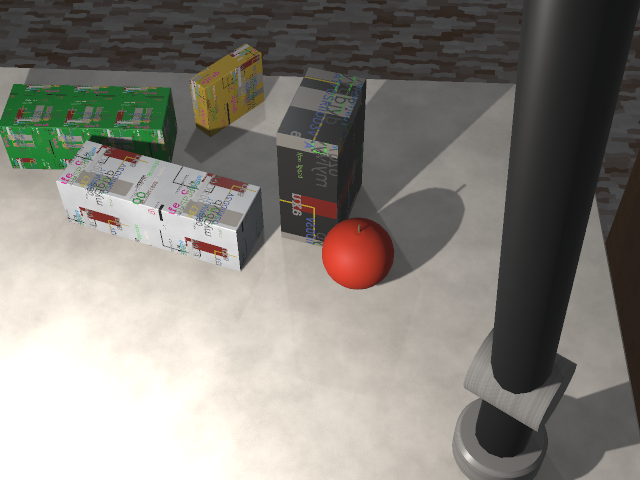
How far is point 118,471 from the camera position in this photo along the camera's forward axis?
0.859 m

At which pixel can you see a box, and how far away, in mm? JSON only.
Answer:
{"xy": [227, 89], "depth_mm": 1110}

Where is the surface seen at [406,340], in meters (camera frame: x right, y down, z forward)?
(0.088, 0.102, 0.950)

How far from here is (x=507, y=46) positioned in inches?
94.81

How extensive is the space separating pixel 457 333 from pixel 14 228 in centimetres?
50.2

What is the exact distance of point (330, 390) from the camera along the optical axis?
91.3 centimetres

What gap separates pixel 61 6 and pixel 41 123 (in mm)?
1593

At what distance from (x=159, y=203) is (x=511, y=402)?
1.413ft

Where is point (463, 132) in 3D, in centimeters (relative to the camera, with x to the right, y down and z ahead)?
(17.5, -13.1, 114.3)

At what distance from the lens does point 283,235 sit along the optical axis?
1.032 metres

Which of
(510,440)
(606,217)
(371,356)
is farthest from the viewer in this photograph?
(606,217)

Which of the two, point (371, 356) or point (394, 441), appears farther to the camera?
point (371, 356)

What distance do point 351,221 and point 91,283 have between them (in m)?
0.285

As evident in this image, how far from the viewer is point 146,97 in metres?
1.082

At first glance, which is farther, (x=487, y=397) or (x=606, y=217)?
(x=606, y=217)

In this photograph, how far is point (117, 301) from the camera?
98.1 cm

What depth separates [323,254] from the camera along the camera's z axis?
967 millimetres

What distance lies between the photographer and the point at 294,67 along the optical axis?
7.733 feet
